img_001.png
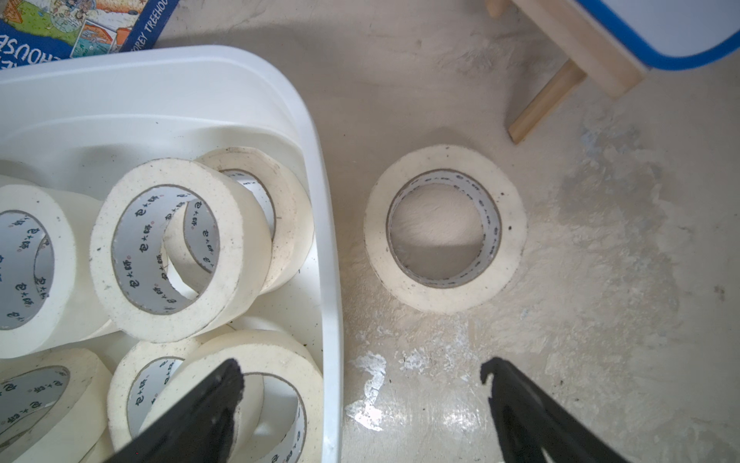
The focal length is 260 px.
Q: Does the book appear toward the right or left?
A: Left
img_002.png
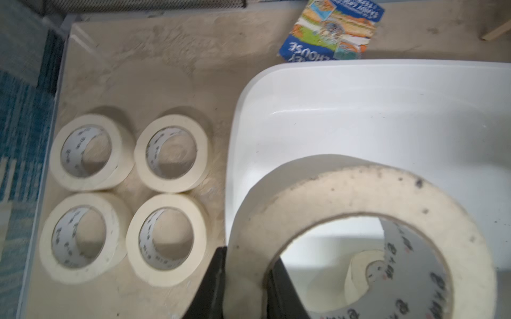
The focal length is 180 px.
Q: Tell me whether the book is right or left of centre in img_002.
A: Right
